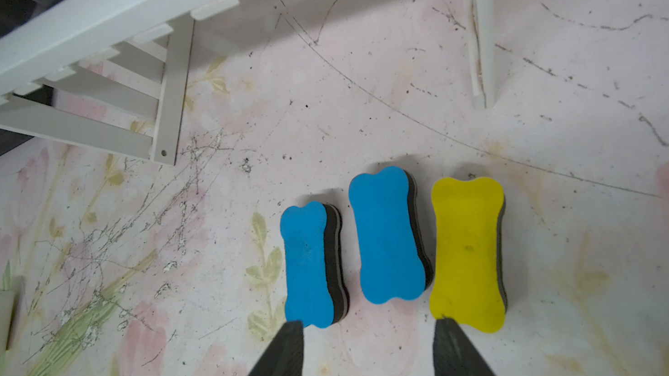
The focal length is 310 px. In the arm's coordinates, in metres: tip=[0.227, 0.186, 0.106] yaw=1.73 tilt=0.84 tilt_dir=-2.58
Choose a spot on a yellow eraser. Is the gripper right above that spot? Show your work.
Yellow eraser: pixel (467, 297)
Going straight down, the gripper lands at: (431, 302)
Error right in the image: about 0.022 m
Error up in the image: about 0.006 m
Image right, in the arm's axes = (cos(yaw), sin(yaw)) = (cos(1.73), sin(1.73)) = (-0.159, 0.987)
Image up, in the arm's axes = (-sin(yaw), cos(yaw)) = (-0.987, -0.159)
Move = error right * image right + error up * image up = 0.022 * (-0.159, 0.987) + 0.006 * (-0.987, -0.159) = (-0.009, 0.021) m
Goal = tip + move = (0.227, 0.186) + (-0.009, 0.021) = (0.218, 0.207) m
Length of the move = sqrt((-0.009)^2 + 0.021^2) = 0.023 m
Lined up (within 0.02 m)? 0.023 >= 0.02, so no
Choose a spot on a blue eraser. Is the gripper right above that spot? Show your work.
Blue eraser: pixel (394, 265)
Going straight down, the gripper lands at: (431, 302)
Error right in the image: about -0.015 m
Error up in the image: about 0.020 m
Image right, in the arm's axes = (cos(yaw), sin(yaw)) = (cos(1.73), sin(1.73)) = (-0.159, 0.987)
Image up, in the arm's axes = (-sin(yaw), cos(yaw)) = (-0.987, -0.159)
Move = error right * image right + error up * image up = -0.015 * (-0.159, 0.987) + 0.020 * (-0.987, -0.159) = (-0.017, -0.018) m
Goal = tip + move = (0.227, 0.186) + (-0.017, -0.018) = (0.210, 0.168) m
Length of the move = sqrt((-0.017)^2 + (-0.018)^2) = 0.025 m
Lined up (within 0.02 m)? 0.025 >= 0.02, so no
